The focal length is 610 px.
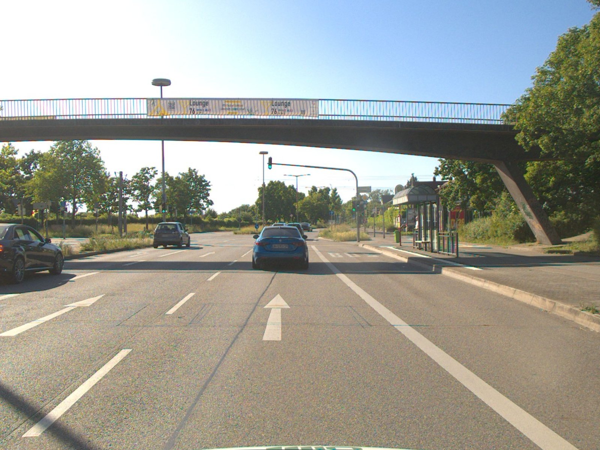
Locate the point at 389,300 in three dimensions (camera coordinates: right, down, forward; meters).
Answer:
(1.78, 1.44, 12.17)

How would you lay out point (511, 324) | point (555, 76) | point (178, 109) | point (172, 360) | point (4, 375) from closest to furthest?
point (4, 375)
point (172, 360)
point (511, 324)
point (555, 76)
point (178, 109)

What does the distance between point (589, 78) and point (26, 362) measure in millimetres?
19664

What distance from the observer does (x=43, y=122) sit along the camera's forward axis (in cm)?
2765

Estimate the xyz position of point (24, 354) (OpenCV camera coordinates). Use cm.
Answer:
(-338, 151, 735)

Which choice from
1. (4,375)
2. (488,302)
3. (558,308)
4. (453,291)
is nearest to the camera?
(4,375)

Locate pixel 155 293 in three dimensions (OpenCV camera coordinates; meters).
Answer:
(-3.22, 1.46, 13.37)

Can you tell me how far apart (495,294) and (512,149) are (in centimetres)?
1735

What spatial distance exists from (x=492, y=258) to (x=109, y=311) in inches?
575

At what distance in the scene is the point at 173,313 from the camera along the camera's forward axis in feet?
34.3

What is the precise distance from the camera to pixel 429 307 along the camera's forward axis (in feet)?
36.6

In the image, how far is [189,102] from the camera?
91.6 feet

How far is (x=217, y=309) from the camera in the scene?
1098 centimetres

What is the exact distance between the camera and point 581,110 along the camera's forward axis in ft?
73.3

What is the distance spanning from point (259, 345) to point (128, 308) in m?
4.37

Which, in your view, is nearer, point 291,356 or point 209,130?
point 291,356

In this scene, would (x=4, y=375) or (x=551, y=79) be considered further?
(x=551, y=79)

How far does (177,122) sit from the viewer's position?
91.4 feet

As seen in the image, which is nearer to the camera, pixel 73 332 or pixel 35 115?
pixel 73 332

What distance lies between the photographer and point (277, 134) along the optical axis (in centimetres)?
2926

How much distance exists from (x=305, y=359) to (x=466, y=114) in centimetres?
2732

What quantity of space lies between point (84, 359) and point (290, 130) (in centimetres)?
2299

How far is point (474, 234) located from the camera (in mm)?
39770
